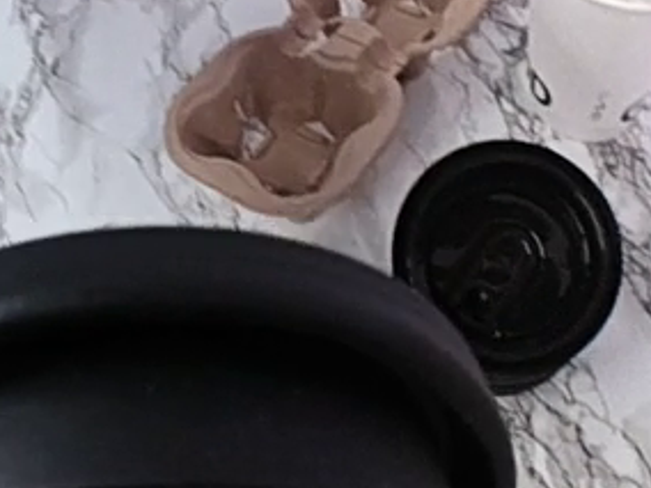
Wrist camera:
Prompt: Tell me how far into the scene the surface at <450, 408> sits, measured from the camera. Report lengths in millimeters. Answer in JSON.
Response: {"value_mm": 71}

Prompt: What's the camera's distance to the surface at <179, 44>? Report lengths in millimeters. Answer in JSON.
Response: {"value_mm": 463}

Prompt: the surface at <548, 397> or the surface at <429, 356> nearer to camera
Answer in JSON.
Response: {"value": "surface at <429, 356>"}

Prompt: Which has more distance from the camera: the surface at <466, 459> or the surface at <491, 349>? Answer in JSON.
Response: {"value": "surface at <491, 349>"}

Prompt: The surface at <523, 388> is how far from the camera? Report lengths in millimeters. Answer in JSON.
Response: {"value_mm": 325}

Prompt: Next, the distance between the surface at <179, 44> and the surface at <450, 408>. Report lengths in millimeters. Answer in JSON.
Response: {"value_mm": 426}

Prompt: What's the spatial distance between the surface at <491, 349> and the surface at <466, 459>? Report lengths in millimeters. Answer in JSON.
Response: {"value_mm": 216}

